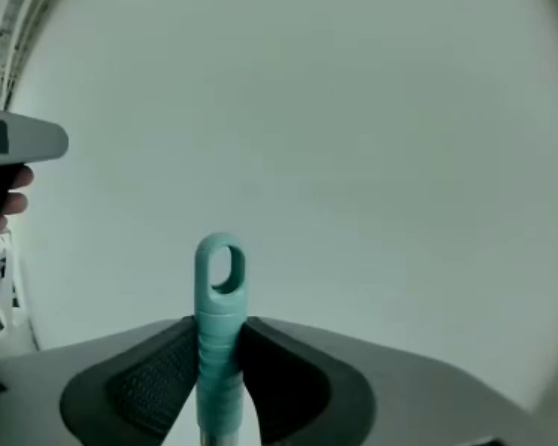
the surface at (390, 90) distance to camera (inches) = 6.4
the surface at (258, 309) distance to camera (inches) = 8.6
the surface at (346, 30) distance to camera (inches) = 6.5
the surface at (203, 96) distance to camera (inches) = 8.7
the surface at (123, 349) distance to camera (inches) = 2.4
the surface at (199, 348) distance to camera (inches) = 3.8
